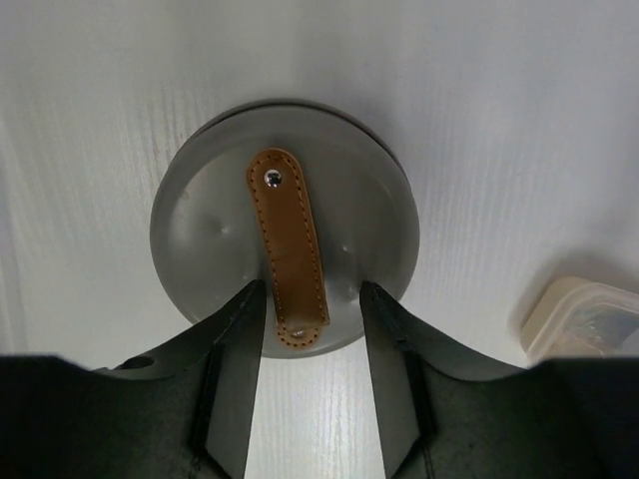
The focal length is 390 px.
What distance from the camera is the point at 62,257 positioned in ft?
0.550

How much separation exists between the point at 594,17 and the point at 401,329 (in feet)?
0.443

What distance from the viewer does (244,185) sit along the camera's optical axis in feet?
0.439

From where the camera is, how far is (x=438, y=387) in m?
0.060

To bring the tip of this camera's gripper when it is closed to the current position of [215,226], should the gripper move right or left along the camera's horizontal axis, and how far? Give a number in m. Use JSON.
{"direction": "left", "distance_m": 0.036}

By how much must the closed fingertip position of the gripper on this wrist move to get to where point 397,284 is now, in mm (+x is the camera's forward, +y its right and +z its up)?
(7, 33, 3)

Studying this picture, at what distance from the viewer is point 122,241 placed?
16.6 centimetres

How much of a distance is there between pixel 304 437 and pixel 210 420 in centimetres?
16.3

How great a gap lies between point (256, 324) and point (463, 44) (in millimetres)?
124

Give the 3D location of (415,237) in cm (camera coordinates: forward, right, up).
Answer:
(15.1, 3.7, 0.2)

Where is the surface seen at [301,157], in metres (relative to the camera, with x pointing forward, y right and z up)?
(0.132, -0.007, 0.029)

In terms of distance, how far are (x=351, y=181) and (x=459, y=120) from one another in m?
0.053

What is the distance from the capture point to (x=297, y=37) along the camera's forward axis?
0.450 feet

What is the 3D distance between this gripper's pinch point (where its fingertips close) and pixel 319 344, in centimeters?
2.8

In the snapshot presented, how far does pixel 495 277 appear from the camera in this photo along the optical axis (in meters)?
0.181

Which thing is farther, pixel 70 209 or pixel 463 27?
pixel 70 209

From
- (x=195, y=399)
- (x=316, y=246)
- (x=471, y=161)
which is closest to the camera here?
(x=195, y=399)

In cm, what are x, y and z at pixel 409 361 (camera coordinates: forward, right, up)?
(8.0, 1.8, -2.4)

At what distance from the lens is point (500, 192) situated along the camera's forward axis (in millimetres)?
164

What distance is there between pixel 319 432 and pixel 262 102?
6.94 inches

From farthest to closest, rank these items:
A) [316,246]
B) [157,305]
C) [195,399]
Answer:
[157,305], [316,246], [195,399]

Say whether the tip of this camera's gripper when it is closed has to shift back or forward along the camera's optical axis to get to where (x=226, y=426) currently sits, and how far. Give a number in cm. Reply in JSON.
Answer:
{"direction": "back", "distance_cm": 6.1}

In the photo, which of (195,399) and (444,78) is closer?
(195,399)

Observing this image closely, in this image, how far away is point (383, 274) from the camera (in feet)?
0.500

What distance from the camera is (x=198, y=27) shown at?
0.135 metres

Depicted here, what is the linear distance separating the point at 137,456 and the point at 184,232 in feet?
0.319
